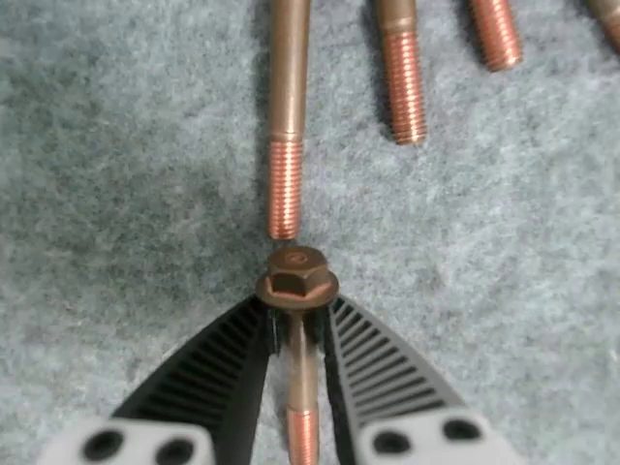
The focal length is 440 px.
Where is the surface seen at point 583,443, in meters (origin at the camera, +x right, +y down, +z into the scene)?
(0.085, 0.065, 0.134)

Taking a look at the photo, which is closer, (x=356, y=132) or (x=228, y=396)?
(x=228, y=396)

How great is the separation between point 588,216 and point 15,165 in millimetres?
166

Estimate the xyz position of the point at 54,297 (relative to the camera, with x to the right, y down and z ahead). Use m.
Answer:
(-0.079, 0.020, 0.136)

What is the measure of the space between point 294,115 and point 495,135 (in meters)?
0.055

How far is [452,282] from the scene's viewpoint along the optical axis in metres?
0.129

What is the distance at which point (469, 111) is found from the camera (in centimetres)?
12.0

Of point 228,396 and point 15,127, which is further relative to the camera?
point 15,127

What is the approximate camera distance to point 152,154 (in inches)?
5.00

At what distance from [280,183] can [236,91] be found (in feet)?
0.095

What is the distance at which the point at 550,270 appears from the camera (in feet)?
0.414

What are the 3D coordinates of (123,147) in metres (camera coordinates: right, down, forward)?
(-0.054, -0.024, 0.127)

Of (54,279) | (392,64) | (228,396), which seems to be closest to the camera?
(228,396)

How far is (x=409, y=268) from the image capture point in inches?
5.06

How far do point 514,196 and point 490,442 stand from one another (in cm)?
7.4

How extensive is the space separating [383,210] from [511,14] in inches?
2.31

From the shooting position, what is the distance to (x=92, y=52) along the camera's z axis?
0.405 feet

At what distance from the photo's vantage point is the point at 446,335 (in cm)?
13.2

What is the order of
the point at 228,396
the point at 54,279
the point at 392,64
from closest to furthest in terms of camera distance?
the point at 228,396, the point at 392,64, the point at 54,279

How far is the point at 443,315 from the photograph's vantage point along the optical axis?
0.130 meters

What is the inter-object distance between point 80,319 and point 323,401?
3.13 inches

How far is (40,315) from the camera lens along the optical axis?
5.42 inches

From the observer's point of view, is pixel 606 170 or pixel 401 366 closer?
pixel 401 366
